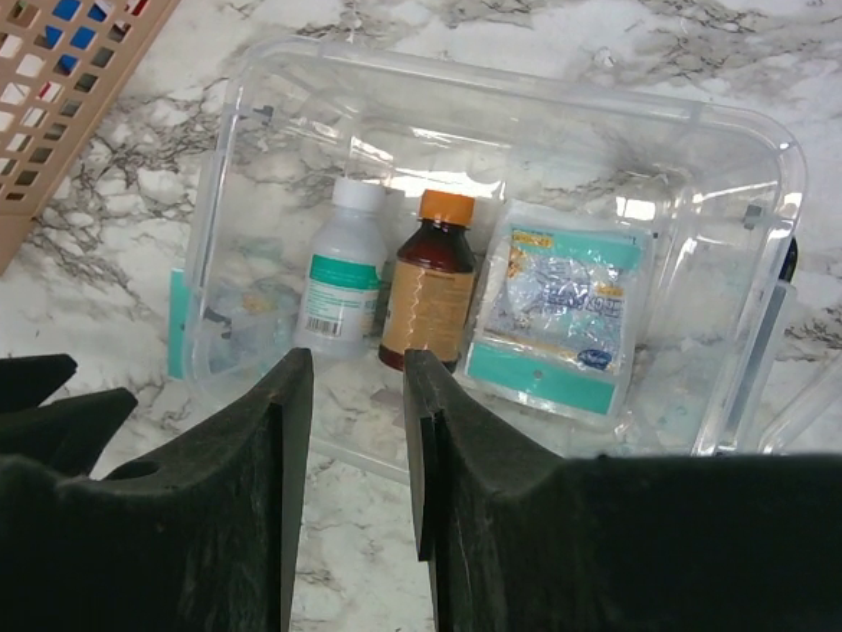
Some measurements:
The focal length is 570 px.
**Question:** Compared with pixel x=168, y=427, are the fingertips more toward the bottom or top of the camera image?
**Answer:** top

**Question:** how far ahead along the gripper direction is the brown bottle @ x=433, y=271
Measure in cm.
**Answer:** 11.4 cm

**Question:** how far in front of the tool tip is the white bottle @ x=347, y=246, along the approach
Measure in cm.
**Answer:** 13.3 cm

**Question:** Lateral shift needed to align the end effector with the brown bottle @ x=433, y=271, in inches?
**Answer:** right by 1.4 in

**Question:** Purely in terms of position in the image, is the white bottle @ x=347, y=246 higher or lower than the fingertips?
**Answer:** higher

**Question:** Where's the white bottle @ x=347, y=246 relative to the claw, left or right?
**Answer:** left

